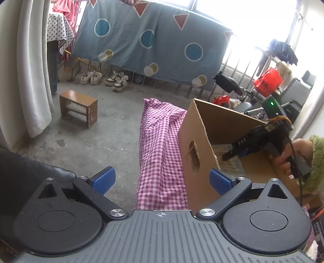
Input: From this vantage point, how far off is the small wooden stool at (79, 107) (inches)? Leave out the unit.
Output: 38.5
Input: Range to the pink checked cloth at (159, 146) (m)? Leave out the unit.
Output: 0.322
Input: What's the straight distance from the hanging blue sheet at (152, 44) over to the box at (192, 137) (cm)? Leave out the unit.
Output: 149.9
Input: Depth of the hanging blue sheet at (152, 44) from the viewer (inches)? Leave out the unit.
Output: 56.6
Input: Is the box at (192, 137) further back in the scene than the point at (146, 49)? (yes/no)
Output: No
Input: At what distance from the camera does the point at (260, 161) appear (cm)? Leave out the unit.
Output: 42.7
